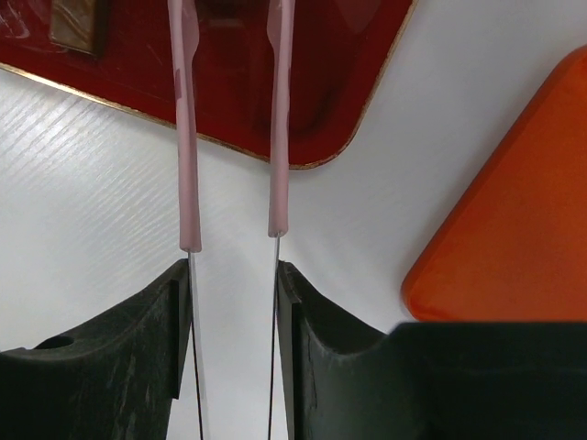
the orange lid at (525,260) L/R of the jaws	Right
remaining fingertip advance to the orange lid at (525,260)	6.6 cm
